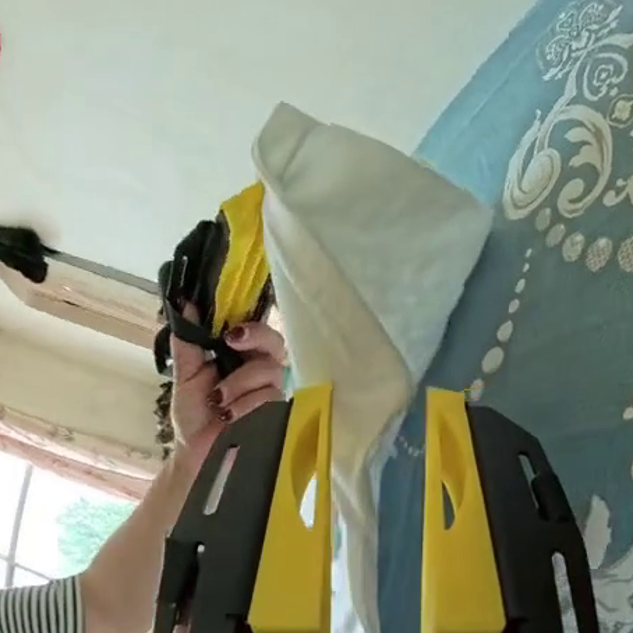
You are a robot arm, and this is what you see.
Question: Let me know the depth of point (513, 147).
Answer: Approx. 30.0 centimeters.

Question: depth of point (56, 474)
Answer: Approx. 286.2 centimeters.

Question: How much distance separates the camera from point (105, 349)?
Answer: Approx. 281.9 centimeters.

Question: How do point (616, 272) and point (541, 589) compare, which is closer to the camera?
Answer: Point (541, 589).

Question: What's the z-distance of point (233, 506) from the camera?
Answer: Approx. 7.5 centimeters.

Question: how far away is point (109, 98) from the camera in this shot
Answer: Approx. 73.4 centimeters.

